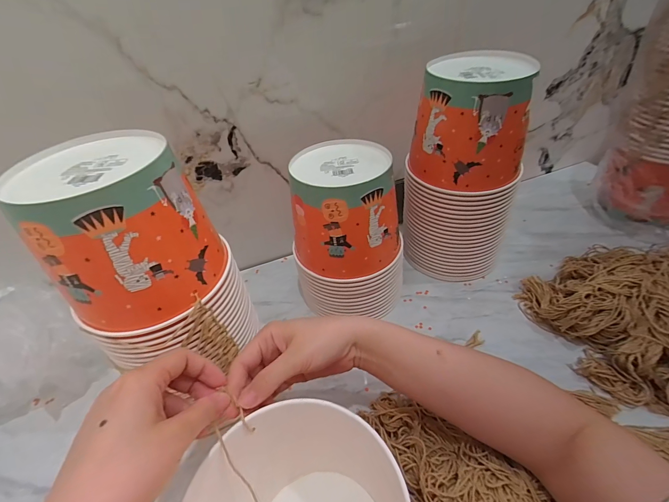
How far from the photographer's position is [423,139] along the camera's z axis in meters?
0.445

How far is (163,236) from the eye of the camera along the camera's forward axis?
282 mm

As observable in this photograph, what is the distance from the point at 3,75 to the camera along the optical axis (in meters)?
0.365

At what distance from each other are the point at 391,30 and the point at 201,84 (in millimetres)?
276

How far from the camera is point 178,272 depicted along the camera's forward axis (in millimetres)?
300

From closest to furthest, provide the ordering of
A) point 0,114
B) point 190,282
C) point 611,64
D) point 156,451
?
point 156,451 → point 190,282 → point 0,114 → point 611,64

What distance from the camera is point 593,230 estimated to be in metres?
0.605

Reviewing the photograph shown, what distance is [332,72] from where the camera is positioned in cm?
47.8

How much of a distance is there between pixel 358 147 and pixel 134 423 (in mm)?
381

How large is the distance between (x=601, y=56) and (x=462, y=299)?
1.828 ft

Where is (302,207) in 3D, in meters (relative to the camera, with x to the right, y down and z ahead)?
(-0.040, -0.053, 0.406)

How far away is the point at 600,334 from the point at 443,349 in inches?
9.97

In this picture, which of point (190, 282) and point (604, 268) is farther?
point (604, 268)

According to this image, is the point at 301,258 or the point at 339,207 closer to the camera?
the point at 339,207

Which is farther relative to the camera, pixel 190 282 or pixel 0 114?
pixel 0 114

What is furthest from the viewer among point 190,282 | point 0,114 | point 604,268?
point 604,268

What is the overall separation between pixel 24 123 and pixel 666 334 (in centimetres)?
78.3

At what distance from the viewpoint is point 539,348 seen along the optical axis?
0.446m

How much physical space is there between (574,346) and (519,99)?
0.325m

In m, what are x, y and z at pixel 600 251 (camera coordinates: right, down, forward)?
(0.413, 0.001, 0.514)

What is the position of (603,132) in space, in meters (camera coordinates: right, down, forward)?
(0.598, -0.262, 0.736)

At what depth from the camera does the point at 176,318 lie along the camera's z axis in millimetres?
311

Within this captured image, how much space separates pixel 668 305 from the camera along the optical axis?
0.382m
